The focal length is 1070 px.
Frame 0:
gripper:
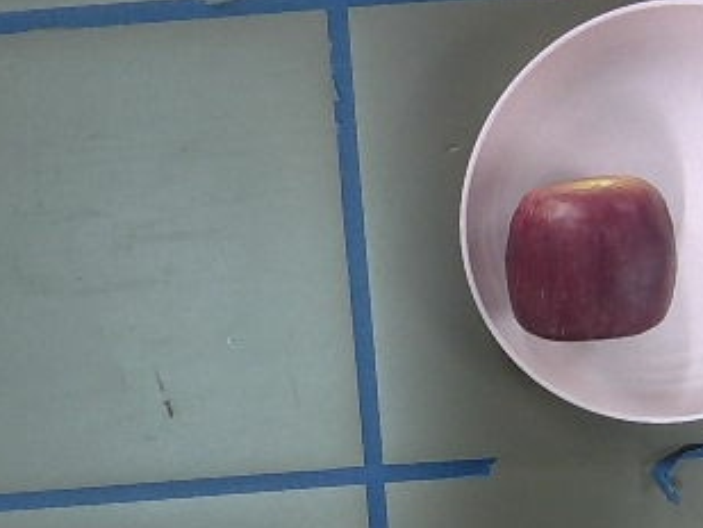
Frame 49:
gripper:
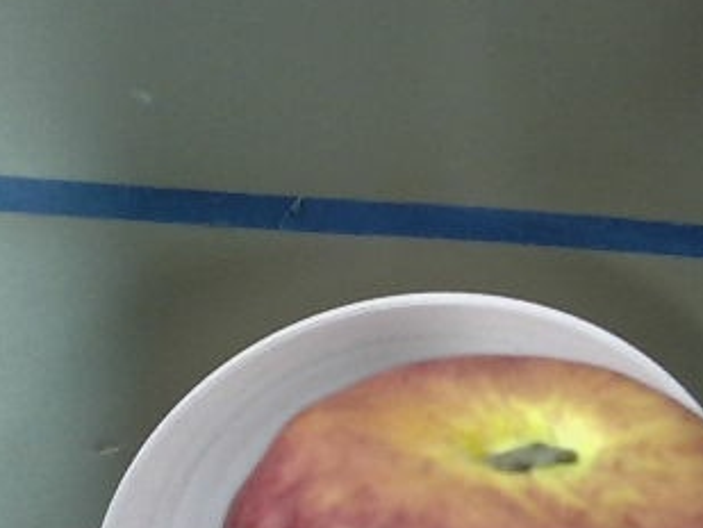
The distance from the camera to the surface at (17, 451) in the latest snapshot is 316 mm.
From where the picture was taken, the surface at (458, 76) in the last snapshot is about 297 mm away.
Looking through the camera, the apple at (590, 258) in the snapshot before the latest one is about 440 mm away.
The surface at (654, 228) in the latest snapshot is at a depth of 308 mm.
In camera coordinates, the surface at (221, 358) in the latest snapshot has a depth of 311 mm.
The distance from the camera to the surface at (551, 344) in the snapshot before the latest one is 507 mm.
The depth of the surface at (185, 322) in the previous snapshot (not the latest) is 532 mm.
